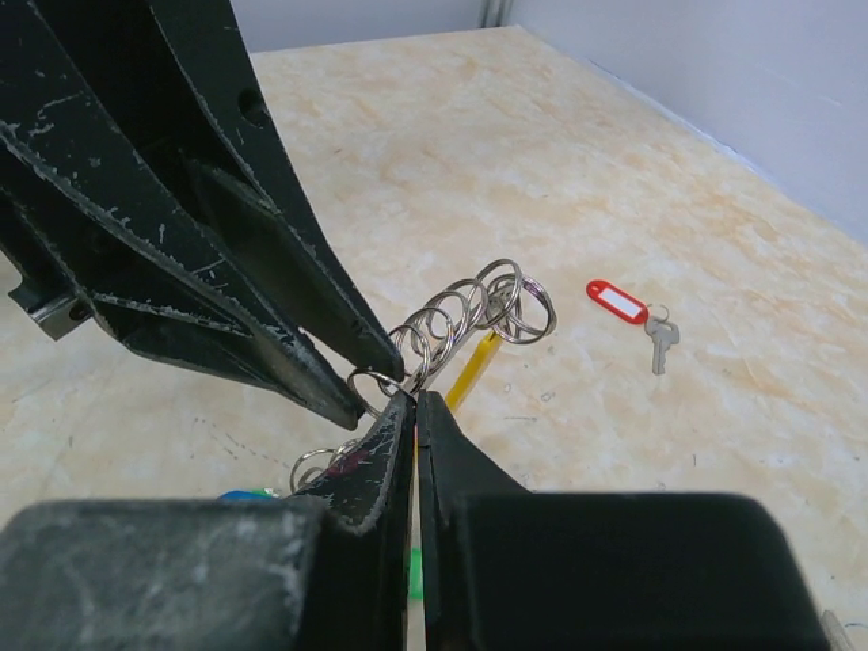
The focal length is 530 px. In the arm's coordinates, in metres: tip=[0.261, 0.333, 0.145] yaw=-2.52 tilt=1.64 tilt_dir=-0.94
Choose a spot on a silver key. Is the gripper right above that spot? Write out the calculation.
Silver key: pixel (665, 332)
Going straight down, the gripper lands at: (379, 570)
Gap right in the picture ≈ 0.189 m
Gap up in the picture ≈ 0.168 m
Picture right, in the arm's axes = (cos(yaw), sin(yaw)) = (cos(-2.52), sin(-2.52)) = (-0.813, -0.582)
Picture up, in the arm's axes = (-sin(yaw), cos(yaw)) = (0.582, -0.813)
Move = gap right * picture right + gap up * picture up = 0.189 * (-0.813, -0.582) + 0.168 * (0.582, -0.813) = (-0.056, -0.247) m
Goal = tip + move = (0.261, 0.333) + (-0.056, -0.247) = (0.205, 0.086) m
Distance to move = sqrt((-0.056)^2 + (-0.247)^2) = 0.253 m
Lined up (within 0.02 m)? 0.253 >= 0.02, so no
